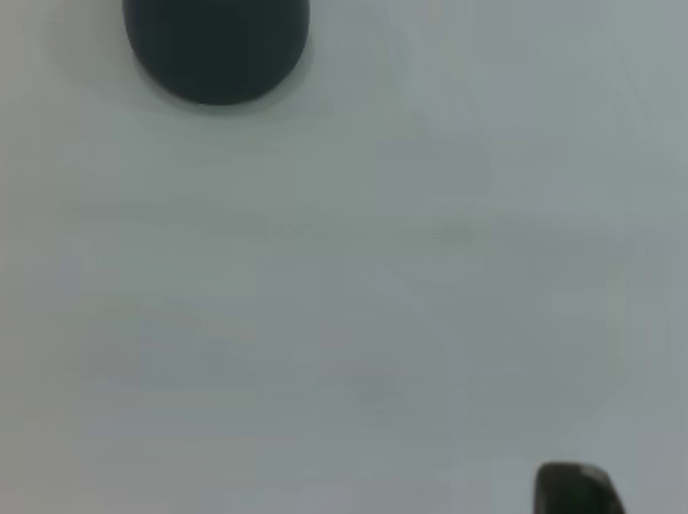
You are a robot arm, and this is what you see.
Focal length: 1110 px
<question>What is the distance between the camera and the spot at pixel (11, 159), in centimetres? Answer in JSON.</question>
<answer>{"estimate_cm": 55.1}</answer>
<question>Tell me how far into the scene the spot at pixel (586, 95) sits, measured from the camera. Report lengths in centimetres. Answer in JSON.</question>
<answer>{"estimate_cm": 59.1}</answer>
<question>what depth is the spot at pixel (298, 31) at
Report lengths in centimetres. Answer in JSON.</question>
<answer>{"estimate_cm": 57.3}</answer>
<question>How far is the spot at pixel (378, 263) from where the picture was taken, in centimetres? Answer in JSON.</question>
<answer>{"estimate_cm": 53.5}</answer>
